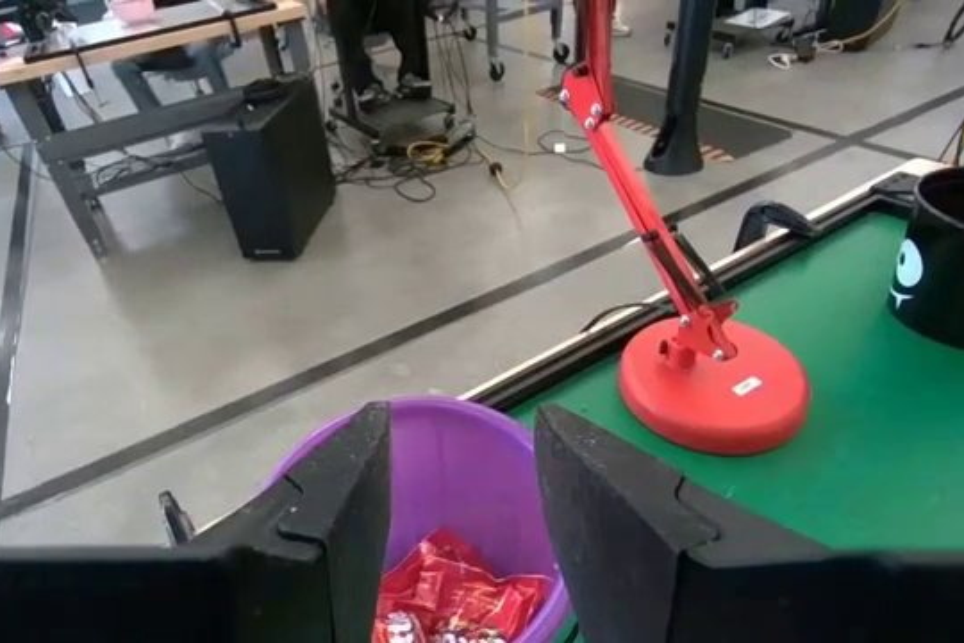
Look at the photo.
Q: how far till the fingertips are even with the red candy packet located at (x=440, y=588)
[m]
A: 0.167 m.
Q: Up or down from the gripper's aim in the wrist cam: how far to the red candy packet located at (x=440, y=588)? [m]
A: Down 0.203 m.
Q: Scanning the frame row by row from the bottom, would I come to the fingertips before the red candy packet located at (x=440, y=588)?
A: No.
